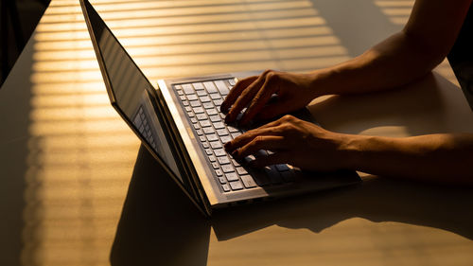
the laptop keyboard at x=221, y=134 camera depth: 3.8 ft
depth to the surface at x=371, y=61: 4.2 ft
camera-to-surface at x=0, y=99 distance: 3.9 ft
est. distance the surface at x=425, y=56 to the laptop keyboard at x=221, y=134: 1.2 ft
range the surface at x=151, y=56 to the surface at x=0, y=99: 0.8 ft
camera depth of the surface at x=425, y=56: 4.2 ft
